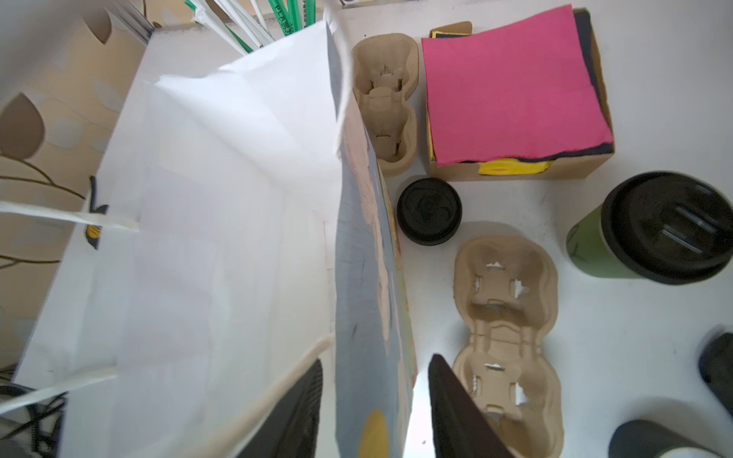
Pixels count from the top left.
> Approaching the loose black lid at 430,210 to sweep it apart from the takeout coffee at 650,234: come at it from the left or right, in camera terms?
Right
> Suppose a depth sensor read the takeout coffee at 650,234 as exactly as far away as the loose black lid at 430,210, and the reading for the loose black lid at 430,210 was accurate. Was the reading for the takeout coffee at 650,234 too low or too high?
Too high
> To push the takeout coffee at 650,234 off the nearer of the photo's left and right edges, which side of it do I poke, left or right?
Left
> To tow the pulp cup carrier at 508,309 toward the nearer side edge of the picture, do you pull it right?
Yes
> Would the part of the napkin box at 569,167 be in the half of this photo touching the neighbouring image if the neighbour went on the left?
No
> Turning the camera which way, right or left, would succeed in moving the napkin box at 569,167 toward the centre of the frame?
Right
